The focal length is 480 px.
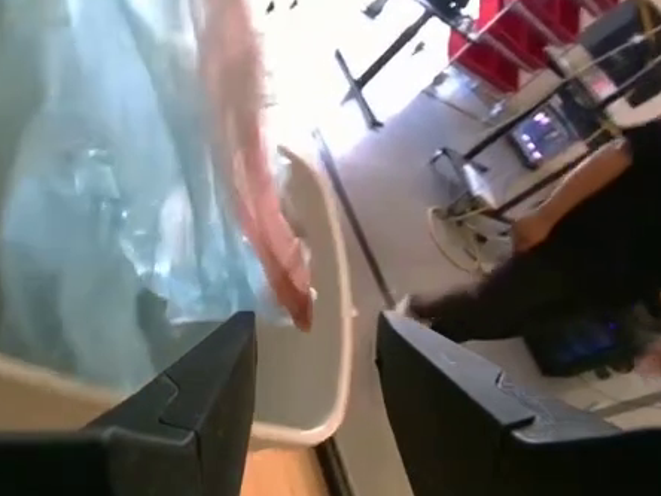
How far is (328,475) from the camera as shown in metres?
0.538

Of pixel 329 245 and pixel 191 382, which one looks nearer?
pixel 191 382

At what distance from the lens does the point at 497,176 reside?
12.599ft

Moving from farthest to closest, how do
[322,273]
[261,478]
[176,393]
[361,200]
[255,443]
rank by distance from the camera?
1. [361,200]
2. [261,478]
3. [322,273]
4. [255,443]
5. [176,393]

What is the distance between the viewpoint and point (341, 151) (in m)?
2.766

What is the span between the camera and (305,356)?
0.794 feet

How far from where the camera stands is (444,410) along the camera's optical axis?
7.6 centimetres

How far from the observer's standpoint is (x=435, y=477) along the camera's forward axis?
80mm

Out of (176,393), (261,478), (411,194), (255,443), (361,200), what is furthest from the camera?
(411,194)

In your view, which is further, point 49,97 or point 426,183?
point 426,183

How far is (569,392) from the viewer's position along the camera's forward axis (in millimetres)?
3012

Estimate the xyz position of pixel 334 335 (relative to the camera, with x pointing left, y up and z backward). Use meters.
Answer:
(-0.001, -0.044, -0.242)

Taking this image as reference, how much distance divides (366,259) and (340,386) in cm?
214.8

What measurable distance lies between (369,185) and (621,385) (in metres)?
2.017

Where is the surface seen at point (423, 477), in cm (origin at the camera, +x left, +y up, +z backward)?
(-1.6, -3.9, -8.4)

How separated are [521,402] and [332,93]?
125.94 inches

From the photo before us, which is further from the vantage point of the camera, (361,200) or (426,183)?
(426,183)

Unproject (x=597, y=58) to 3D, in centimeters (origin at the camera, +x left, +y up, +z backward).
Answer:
(-150.5, 107.5, -290.7)

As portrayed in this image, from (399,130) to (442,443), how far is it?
3551 millimetres

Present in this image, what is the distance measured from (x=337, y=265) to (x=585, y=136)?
121.80 inches

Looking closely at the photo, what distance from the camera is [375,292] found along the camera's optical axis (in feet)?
7.384

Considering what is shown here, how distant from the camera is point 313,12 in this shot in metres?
3.409

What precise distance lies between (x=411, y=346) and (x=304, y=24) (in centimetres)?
368.4
